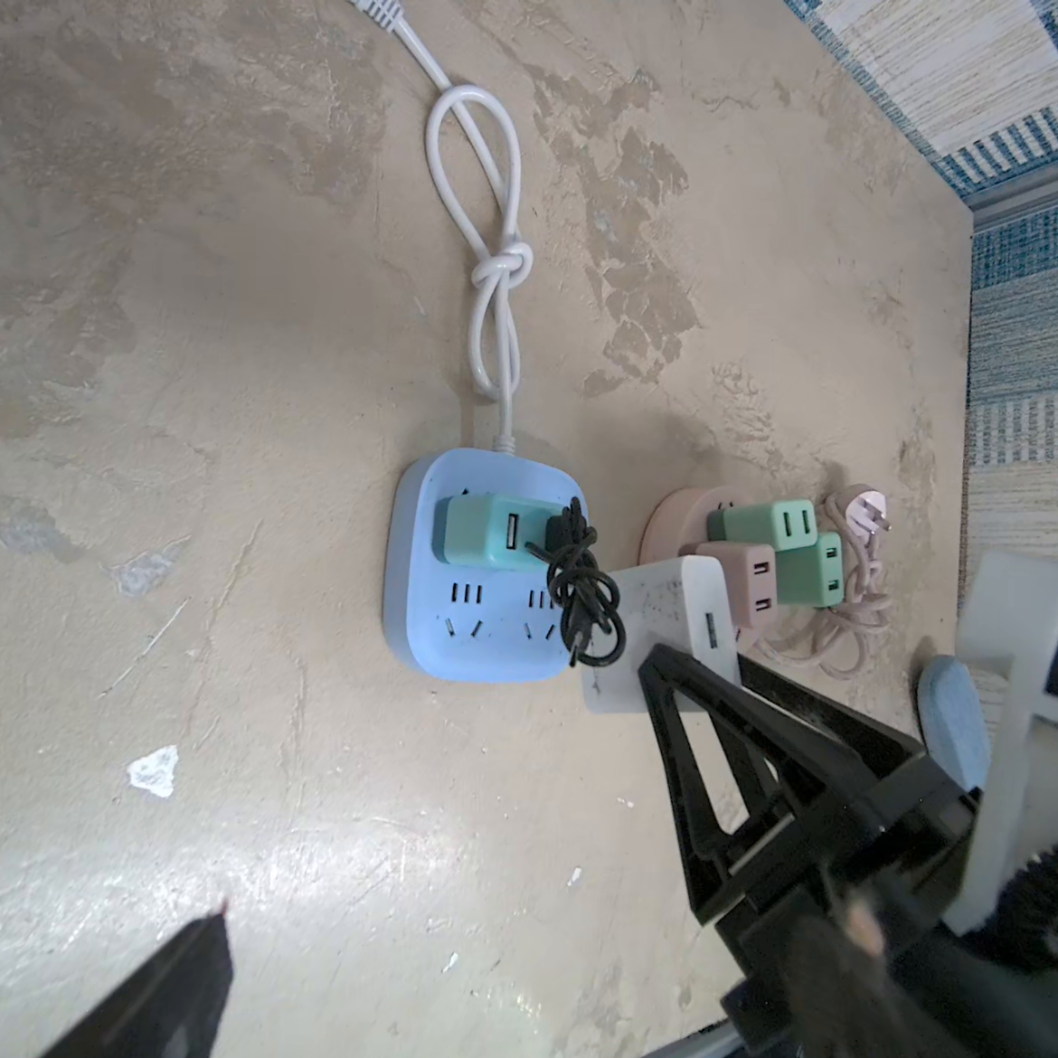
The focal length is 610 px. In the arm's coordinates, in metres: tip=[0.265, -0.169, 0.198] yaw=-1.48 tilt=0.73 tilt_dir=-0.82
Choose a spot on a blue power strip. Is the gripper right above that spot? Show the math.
Blue power strip: at (469, 623)
Spot straight below the gripper: (251, 641)
Error right in the picture: about 0.088 m
Error up in the picture: about 0.001 m
Picture right, in the arm's axes = (cos(yaw), sin(yaw)) = (cos(-1.48), sin(-1.48)) = (0.091, -0.996)
Picture up, in the arm's axes = (-sin(yaw), cos(yaw)) = (0.996, 0.091)
Move = error right * picture right + error up * picture up = 0.088 * (0.091, -0.996) + 0.001 * (0.996, 0.091) = (0.009, -0.088) m
Target = tip + move = (0.265, -0.169) + (0.009, -0.088) = (0.274, -0.257) m
Distance to move = sqrt(0.009^2 + (-0.088)^2) = 0.088 m
Lined up (within 0.02 m)? 0.088 >= 0.02, so no
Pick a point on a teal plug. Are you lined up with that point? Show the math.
Teal plug: at (494, 525)
Spot straight below the gripper: (251, 641)
Error right in the picture: about 0.086 m
Error up in the picture: about 0.043 m
Picture right, in the arm's axes = (cos(yaw), sin(yaw)) = (cos(-1.48), sin(-1.48)) = (0.091, -0.996)
Picture up, in the arm's axes = (-sin(yaw), cos(yaw)) = (0.996, 0.091)
Move = error right * picture right + error up * picture up = 0.086 * (0.091, -0.996) + 0.043 * (0.996, 0.091) = (0.051, -0.082) m
Target = tip + move = (0.265, -0.169) + (0.051, -0.082) = (0.316, -0.251) m
Distance to move = sqrt(0.051^2 + (-0.082)^2) = 0.097 m
Lined up (within 0.02 m)? 0.097 >= 0.02, so no
